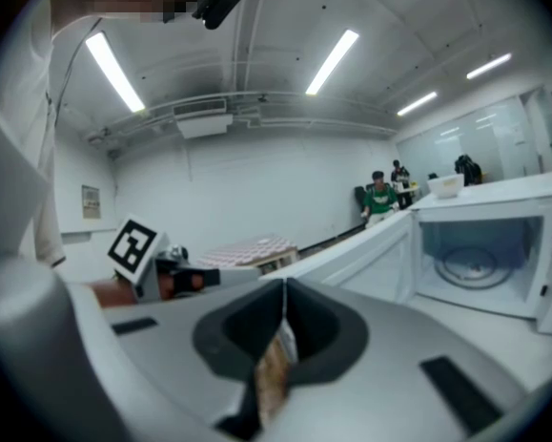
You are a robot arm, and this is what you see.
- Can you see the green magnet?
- no
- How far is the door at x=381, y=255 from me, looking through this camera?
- about 0.22 m
